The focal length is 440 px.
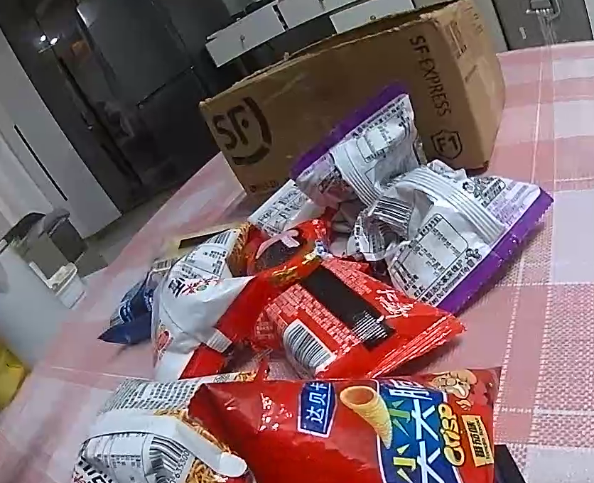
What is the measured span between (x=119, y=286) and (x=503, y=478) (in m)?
0.51

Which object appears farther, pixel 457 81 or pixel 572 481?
pixel 457 81

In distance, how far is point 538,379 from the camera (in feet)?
0.47

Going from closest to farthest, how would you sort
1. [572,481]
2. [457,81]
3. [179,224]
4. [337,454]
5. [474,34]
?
[337,454] < [572,481] < [457,81] < [474,34] < [179,224]

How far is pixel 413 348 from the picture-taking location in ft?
0.57

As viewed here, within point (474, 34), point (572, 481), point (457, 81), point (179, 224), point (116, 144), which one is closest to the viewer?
point (572, 481)

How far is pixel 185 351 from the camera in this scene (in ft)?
0.76

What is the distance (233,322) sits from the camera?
0.23m

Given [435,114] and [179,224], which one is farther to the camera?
[179,224]

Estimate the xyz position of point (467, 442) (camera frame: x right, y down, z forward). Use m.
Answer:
(0.038, 0.045, 0.086)

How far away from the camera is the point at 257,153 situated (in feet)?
1.27

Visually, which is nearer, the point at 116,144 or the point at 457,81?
the point at 457,81

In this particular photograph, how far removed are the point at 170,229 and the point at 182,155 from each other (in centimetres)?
253.3

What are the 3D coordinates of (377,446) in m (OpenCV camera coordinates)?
(0.017, 0.044, 0.085)

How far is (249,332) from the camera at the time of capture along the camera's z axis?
0.769ft

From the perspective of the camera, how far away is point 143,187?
339.7 centimetres

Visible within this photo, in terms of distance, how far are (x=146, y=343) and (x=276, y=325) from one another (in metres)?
0.18

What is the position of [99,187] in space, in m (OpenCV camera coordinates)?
(-1.690, -0.536, 3.448)

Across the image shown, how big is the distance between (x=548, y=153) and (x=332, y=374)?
0.24 metres

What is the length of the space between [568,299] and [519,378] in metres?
0.05

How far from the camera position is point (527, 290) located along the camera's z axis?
186 millimetres

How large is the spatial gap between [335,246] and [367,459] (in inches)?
8.95

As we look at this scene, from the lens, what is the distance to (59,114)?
3085 millimetres
